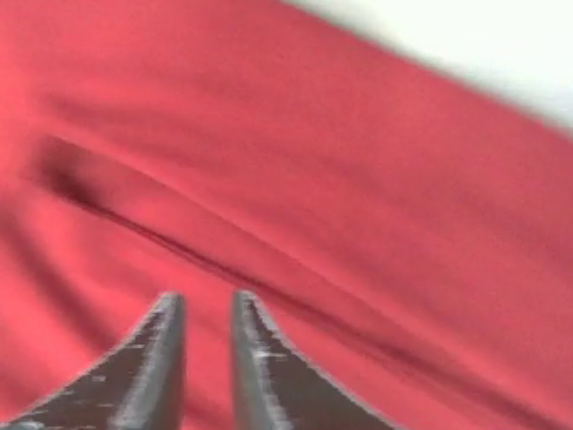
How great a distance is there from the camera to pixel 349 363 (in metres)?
0.264

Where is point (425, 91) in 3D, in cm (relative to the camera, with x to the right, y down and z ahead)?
(5.1, -4.6, 25.0)

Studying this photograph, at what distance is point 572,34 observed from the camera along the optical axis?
236mm

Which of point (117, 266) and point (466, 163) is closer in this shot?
point (466, 163)

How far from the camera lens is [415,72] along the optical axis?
0.250m

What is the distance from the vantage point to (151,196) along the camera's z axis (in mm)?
282

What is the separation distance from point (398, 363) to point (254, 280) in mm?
66

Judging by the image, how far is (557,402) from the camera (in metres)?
0.248

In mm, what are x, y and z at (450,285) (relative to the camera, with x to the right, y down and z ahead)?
(61, 26, 253)

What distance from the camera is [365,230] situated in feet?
0.851

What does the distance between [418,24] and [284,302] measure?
11.9 centimetres

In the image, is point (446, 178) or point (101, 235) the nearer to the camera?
point (446, 178)

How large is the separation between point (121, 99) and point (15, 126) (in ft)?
0.189

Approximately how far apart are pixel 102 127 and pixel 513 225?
0.571 ft

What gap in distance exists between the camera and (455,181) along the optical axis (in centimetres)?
25.0

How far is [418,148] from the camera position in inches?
9.92

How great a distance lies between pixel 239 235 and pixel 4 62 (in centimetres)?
14.1

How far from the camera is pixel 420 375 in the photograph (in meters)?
0.258

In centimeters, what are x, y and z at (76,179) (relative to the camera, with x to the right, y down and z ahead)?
(-9.6, -1.6, 29.1)

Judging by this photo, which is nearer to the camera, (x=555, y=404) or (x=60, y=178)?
(x=555, y=404)

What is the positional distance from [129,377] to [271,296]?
0.179 meters
